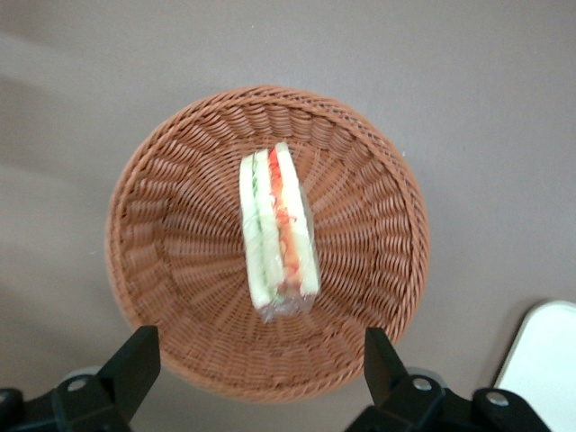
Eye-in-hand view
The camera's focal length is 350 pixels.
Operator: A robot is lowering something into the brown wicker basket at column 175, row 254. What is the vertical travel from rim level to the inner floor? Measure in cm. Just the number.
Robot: 4.4
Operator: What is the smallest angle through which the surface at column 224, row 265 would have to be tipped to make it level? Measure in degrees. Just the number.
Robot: 11
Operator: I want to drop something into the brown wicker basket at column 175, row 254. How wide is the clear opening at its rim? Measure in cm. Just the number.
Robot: 27.5
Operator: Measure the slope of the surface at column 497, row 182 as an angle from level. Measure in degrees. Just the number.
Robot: 0
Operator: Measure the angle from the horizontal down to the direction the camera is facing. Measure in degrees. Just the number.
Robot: 82
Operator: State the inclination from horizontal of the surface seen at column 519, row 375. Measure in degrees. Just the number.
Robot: 1
